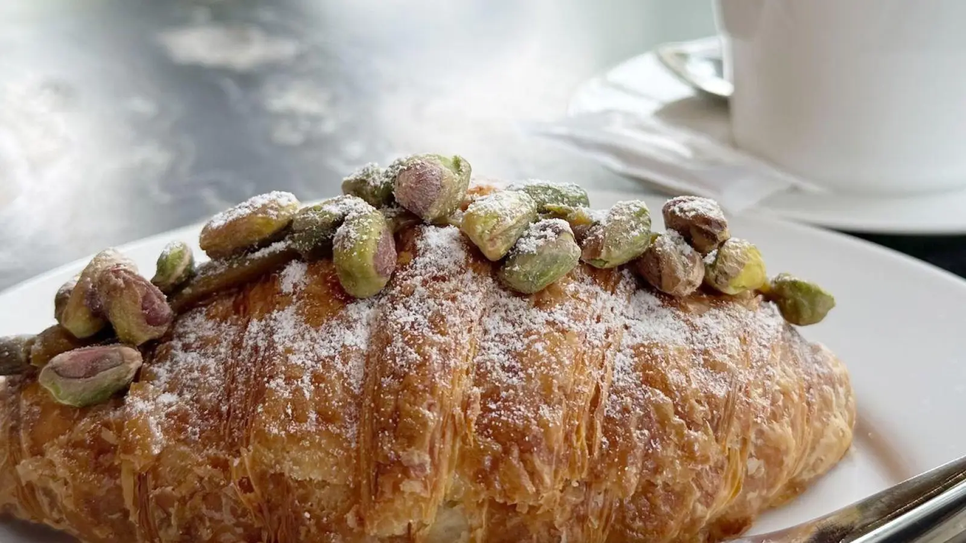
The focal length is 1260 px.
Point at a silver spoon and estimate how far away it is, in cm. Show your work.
Location: (698, 66)
Edges: (664, 43), (732, 91)
Span in pixels = √((732 - 664)² + (91 - 43)²) = 83 px
True span ≈ 2.8 cm
Distance from the camera = focal length · true span / span in pixels = 1260 · 2.8 / 83 = 42.5 cm
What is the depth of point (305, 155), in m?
0.435
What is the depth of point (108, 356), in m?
0.217
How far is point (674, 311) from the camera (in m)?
0.226
